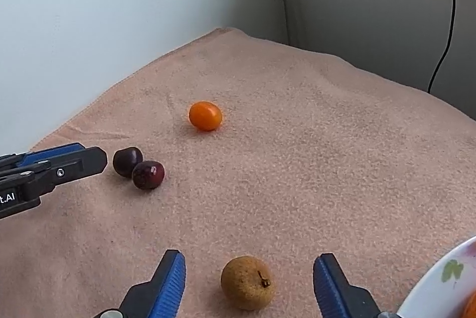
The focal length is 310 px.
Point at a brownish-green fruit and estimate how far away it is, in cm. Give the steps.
Location: (248, 286)
Edges: (222, 289), (272, 277)
Span in pixels = √((272 - 222)² + (289 - 277)²) = 51 px
Real span ≈ 2.6 cm
Depth = focal length · real span / span in pixels = 310 · 2.6 / 51 = 15.8 cm
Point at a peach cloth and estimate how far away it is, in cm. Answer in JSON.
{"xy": [323, 156], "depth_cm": 21.7}
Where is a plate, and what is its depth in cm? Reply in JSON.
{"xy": [435, 302], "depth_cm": 11.8}
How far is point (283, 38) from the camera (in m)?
0.497
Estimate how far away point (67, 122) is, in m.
0.296
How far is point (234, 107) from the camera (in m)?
0.271
